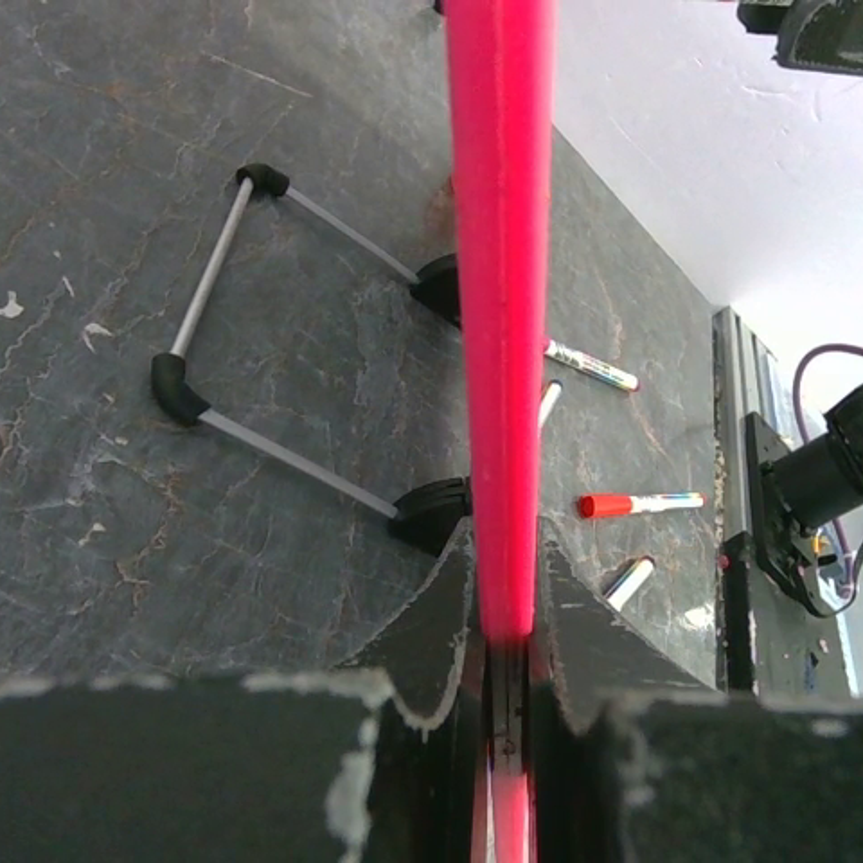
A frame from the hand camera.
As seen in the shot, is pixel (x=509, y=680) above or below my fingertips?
Pixel (x=509, y=680) appears below the fingertips in the shot.
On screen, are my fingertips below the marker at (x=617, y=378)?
Yes.
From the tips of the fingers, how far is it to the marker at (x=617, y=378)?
It's 38.7 cm.
